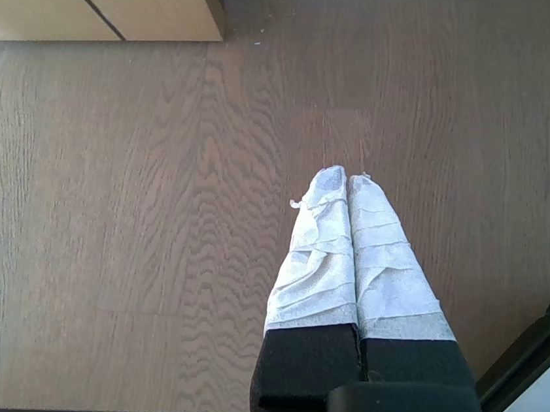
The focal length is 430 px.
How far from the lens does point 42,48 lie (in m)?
0.73

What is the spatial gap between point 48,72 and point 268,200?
1.408ft

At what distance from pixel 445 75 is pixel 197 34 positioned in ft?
1.32

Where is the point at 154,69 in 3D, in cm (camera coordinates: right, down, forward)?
(-19.8, -22.6, 71.1)

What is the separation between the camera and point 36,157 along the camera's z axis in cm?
70.7

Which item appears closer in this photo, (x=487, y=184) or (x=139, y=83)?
(x=487, y=184)

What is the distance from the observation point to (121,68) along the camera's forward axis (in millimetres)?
715

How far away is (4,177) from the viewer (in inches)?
27.88

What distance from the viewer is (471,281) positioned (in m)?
0.63

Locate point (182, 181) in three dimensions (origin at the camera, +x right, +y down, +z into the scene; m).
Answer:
(-0.146, -0.039, 0.682)

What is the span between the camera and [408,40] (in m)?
0.68

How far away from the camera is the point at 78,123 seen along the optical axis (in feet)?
2.32

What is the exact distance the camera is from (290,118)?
683mm

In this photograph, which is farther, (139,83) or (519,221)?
(139,83)

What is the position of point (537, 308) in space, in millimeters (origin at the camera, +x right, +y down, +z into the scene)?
(397, 155, 612)

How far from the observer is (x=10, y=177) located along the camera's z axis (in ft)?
2.32

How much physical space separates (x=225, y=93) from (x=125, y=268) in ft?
1.05

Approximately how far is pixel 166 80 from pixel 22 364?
0.50m

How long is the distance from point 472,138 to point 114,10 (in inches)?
22.42

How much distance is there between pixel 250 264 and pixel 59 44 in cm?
49.2
